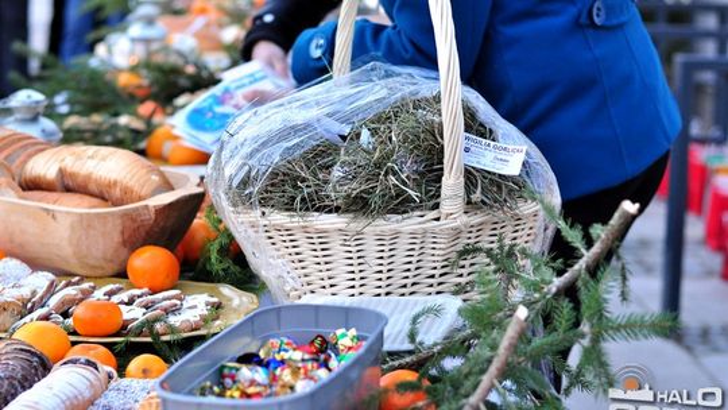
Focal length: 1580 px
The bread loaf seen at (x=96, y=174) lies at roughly 8.0 ft from the camera.
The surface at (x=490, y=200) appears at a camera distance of 6.9 ft.
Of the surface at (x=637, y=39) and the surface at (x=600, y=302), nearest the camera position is the surface at (x=600, y=302).
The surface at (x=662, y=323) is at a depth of 5.6 ft.
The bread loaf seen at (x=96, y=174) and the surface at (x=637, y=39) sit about 3.0 ft from each other.
